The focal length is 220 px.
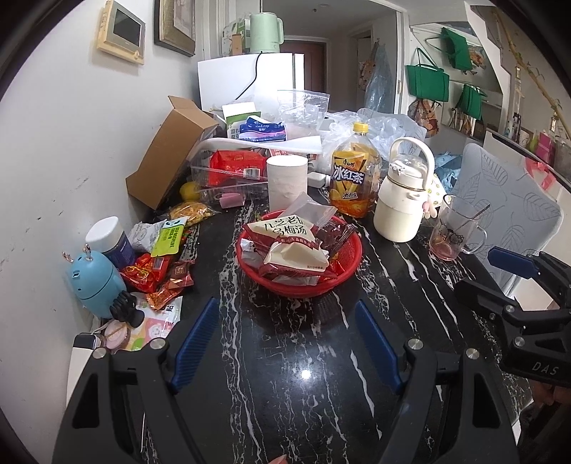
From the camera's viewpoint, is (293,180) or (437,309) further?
(293,180)

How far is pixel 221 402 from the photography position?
0.189m

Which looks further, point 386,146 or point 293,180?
point 386,146

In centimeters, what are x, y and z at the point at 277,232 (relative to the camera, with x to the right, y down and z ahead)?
(-0.8, -1.0, 23.3)

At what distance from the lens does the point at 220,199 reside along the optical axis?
467 mm

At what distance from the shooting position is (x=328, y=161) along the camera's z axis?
0.569 m

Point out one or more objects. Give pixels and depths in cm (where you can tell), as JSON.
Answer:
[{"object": "glass mug", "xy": [453, 228]}, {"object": "tea bottle", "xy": [353, 178], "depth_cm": 40.2}, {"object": "red basket", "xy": [299, 275], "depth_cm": 23.6}, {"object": "white jug", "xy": [403, 203], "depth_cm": 32.8}, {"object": "shiny black table", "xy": [285, 392], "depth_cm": 20.2}]

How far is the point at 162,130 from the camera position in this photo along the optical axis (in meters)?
0.360

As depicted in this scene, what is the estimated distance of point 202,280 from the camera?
332 millimetres

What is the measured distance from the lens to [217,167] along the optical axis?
50.0 centimetres

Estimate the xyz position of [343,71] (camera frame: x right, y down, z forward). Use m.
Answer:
(0.875, -2.535, 2.454)

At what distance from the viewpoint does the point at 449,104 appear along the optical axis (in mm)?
1451

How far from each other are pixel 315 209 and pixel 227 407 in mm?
273

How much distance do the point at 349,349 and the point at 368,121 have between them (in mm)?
841

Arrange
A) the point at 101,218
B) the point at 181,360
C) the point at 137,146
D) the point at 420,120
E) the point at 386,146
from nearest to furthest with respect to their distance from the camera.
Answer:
the point at 181,360 < the point at 101,218 < the point at 137,146 < the point at 386,146 < the point at 420,120

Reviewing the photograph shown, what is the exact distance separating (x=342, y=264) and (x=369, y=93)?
85.61 inches

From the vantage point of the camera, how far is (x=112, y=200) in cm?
35.5

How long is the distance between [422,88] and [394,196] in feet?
6.011
